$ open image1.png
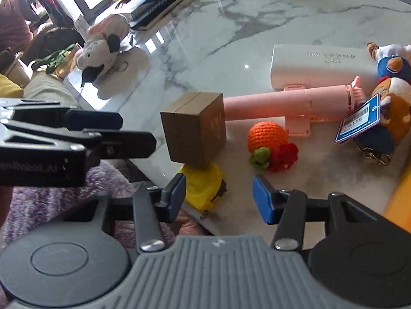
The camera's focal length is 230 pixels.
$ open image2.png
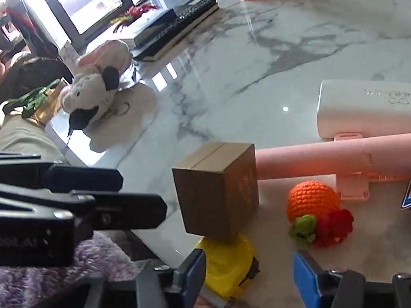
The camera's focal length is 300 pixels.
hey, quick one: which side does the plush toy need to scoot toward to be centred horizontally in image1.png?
left
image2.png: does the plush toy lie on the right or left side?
right
